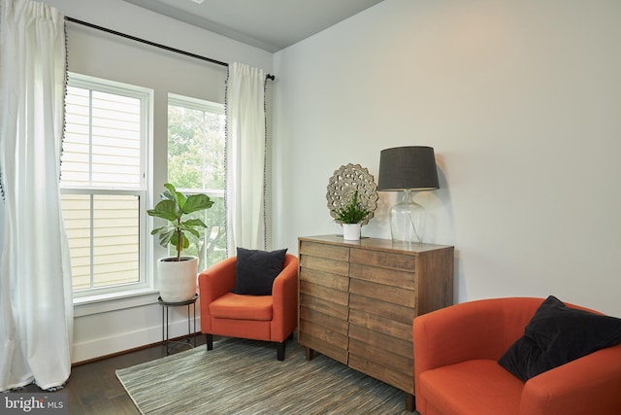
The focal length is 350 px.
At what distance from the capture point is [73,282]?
2955mm

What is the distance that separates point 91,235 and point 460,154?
3.03m

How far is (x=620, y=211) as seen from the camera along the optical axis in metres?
1.86

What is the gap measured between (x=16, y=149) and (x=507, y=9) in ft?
11.2

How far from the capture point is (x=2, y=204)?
97.7 inches

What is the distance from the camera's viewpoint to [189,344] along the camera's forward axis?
3.26 meters

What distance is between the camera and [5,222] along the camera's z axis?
2404 millimetres

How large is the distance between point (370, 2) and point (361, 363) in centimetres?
288

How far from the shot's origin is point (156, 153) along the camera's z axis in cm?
328

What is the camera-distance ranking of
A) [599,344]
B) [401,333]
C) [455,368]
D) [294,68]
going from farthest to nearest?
[294,68] → [401,333] → [455,368] → [599,344]

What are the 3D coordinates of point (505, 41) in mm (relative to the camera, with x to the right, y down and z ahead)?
(1246, -1063, 2268)

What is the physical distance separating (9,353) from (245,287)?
5.48ft

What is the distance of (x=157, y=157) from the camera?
3279mm

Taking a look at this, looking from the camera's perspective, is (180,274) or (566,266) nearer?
(566,266)

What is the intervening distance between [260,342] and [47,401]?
5.19 ft

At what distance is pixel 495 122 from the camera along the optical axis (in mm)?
2316

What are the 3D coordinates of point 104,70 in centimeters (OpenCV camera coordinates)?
(-173, -115, 297)

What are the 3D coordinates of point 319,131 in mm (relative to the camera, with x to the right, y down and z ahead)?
(93, -761, 3561)

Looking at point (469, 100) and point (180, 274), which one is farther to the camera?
point (180, 274)

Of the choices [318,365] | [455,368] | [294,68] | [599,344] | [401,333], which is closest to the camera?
[599,344]

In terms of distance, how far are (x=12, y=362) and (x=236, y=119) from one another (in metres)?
2.67

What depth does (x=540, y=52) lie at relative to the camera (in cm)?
212

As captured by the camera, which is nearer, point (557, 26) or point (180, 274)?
point (557, 26)
